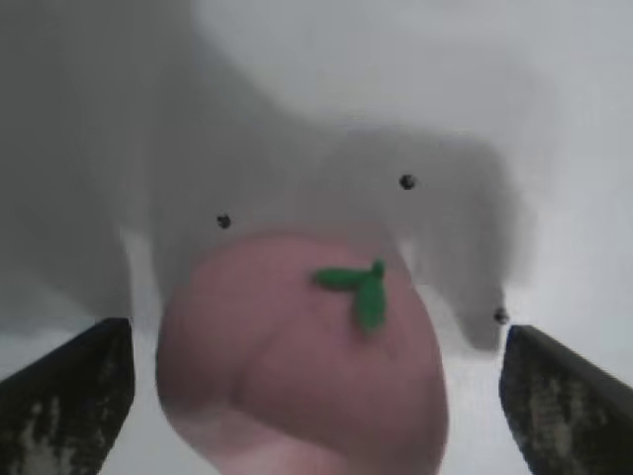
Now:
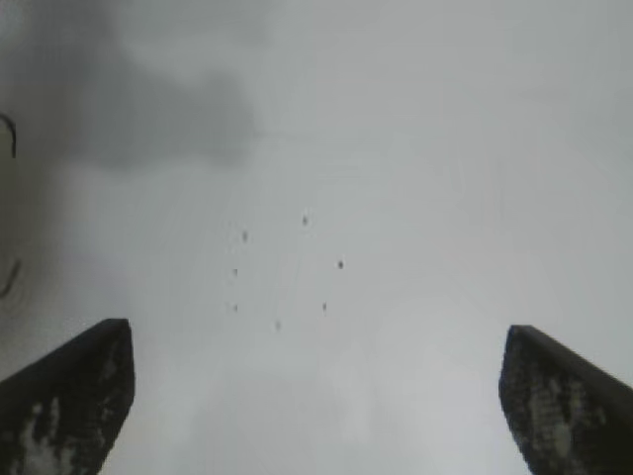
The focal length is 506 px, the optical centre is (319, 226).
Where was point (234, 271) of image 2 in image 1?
out of view
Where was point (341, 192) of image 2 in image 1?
out of view
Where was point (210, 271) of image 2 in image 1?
out of view
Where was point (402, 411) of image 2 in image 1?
out of view
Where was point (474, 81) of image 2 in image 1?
out of view
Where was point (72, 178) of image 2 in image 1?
out of view
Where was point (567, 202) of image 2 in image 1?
out of view
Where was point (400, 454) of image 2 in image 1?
out of view
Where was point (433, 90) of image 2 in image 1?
out of view
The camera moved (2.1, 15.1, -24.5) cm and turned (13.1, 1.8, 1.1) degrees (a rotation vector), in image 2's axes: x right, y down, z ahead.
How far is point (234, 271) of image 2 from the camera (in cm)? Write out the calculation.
Match in image 1: out of view, so can't triangulate
Depth ~ 37.0 cm
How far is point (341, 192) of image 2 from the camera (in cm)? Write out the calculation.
Match in image 1: out of view, so can't triangulate
Depth ~ 37.2 cm
